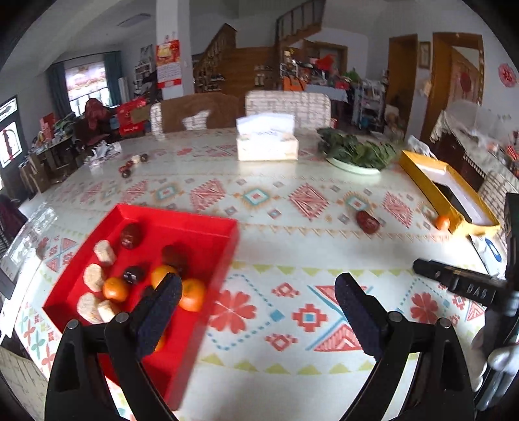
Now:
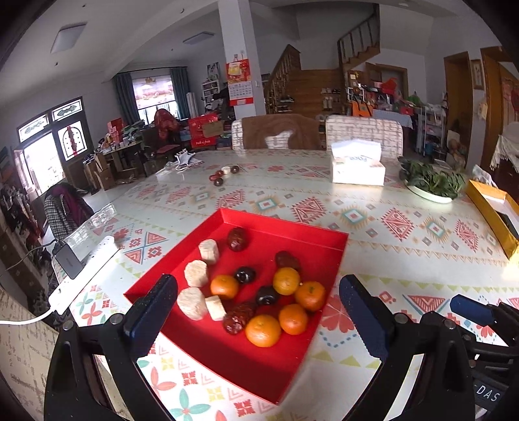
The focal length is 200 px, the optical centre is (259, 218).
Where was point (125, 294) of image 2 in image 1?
[43, 307]
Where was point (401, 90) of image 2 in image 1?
[339, 67]
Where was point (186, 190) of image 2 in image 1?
[98, 186]
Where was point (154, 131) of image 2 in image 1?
[85, 123]
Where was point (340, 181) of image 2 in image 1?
[247, 158]
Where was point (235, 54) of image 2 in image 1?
[166, 35]
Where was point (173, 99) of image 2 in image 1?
[104, 86]
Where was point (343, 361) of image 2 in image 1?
[236, 365]
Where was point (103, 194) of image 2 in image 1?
[39, 198]
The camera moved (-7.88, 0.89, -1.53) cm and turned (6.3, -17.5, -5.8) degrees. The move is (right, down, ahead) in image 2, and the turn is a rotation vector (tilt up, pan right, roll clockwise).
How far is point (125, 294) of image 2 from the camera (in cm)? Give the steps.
Same point in image 1: (43, 307)
Lens distortion: too large to triangulate
Depth ≈ 21.4 cm
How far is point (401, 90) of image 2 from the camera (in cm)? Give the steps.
Same point in image 1: (339, 67)
Lens distortion: too large to triangulate
Depth ≈ 295.0 cm
